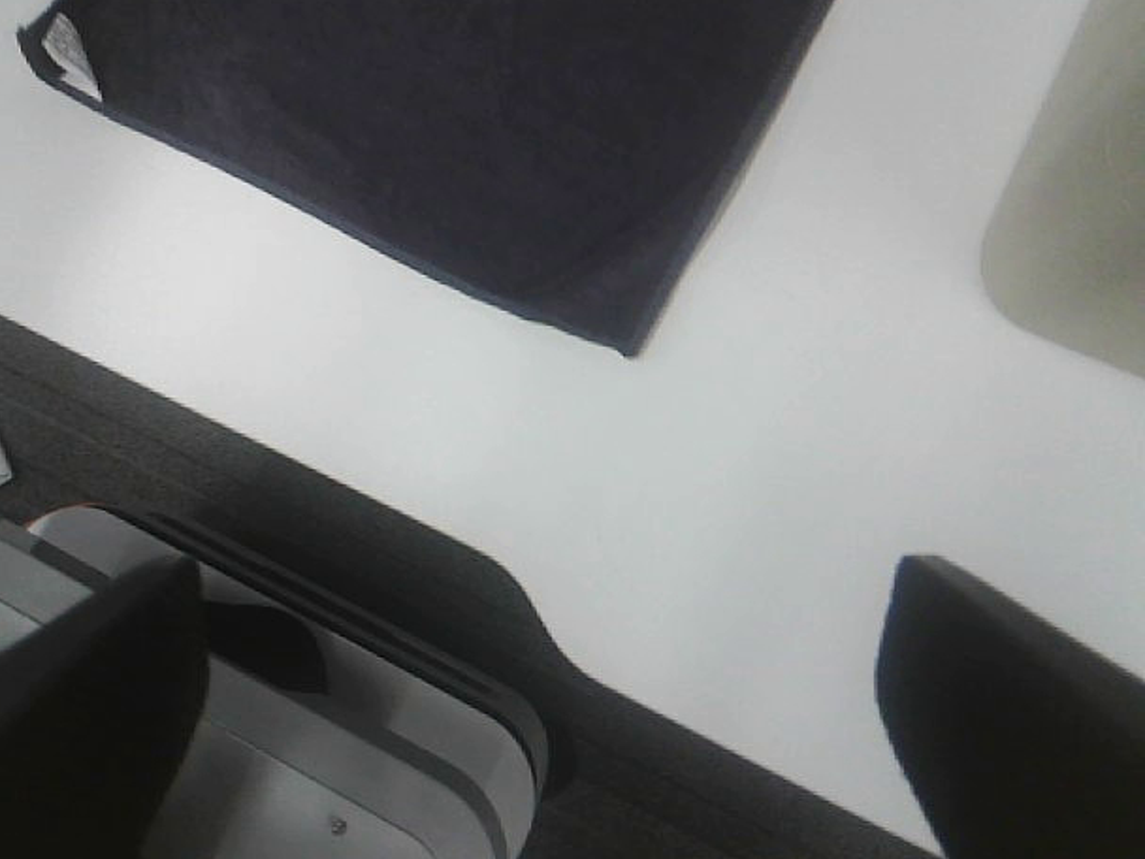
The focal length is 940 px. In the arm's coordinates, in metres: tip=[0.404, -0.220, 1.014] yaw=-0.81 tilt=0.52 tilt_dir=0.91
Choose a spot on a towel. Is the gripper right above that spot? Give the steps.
Towel: at (449, 110)
Where the gripper would land: (584, 550)
Error right in the picture ≈ -0.058 m
Error up in the picture ≈ 0.190 m
Picture right, in the arm's axes = (cos(yaw), sin(yaw)) = (cos(-0.81), sin(-0.81)) = (0.689, -0.724)
Picture up, in the arm's axes = (-sin(yaw), cos(yaw)) = (0.724, 0.689)
Move = error right × picture right + error up × picture up = -0.058 × (0.689, -0.724) + 0.190 × (0.724, 0.689) = (0.098, 0.173) m
Target = tip + move = (0.404, -0.220) + (0.098, 0.173) = (0.502, -0.047) m
Length of the move = √(0.098² + 0.173²) = 0.199 m
Lined up (within 0.02 m)? 0.199 ≥ 0.02, so no
